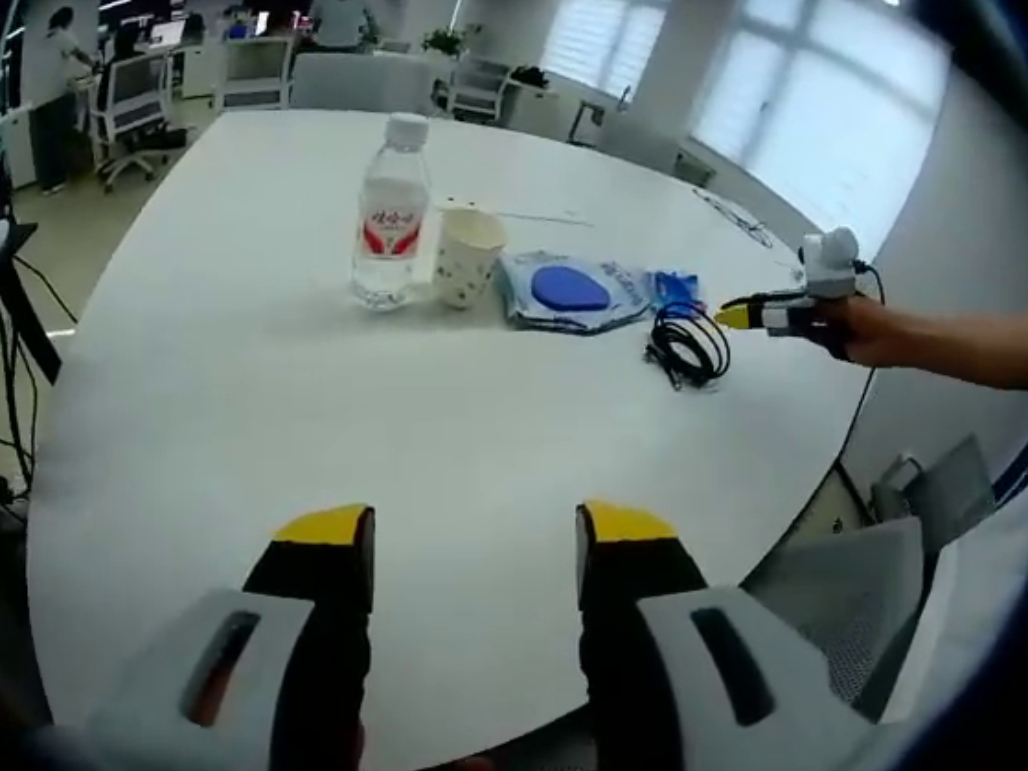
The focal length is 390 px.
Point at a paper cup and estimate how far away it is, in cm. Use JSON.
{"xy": [468, 256], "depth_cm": 33.6}
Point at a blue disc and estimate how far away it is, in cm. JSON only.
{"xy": [569, 289], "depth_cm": 44.7}
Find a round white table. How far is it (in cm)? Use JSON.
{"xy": [337, 435], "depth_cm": 25.4}
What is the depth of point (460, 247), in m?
0.330
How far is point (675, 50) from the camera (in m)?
2.192
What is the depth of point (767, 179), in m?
1.873
